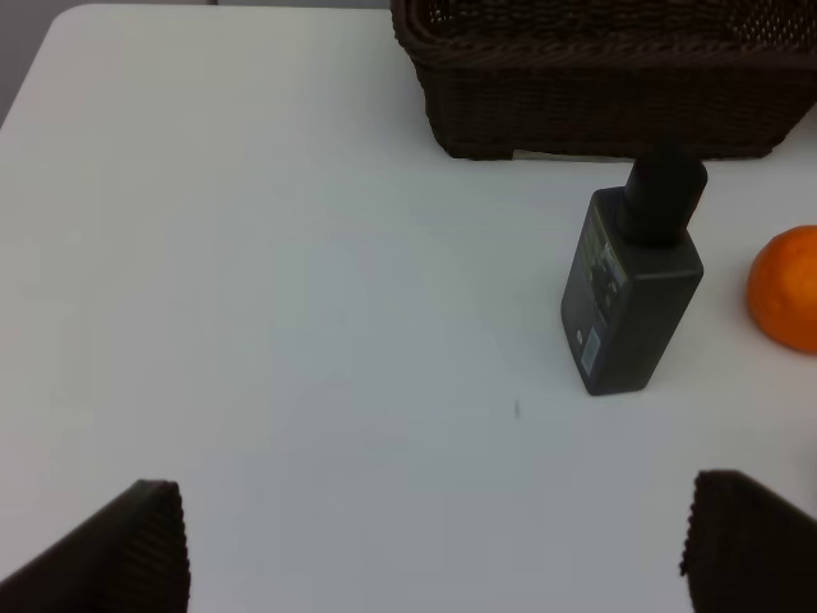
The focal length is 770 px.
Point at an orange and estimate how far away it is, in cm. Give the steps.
Position in the image: (781, 290)
Endpoints: (781, 234), (781, 342)
Size in the image = 342 - 234 = 108 px
Actual size ~ 6.3 cm
Distance from the camera = focal length * actual size / size in the image = 770 * 6.3 / 108 = 44.9 cm
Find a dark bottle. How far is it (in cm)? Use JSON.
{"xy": [636, 271], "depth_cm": 35.7}
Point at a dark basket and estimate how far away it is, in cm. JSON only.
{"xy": [563, 77], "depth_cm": 47.3}
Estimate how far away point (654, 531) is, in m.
0.385
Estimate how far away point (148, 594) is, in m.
0.099
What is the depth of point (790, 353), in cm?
45.7
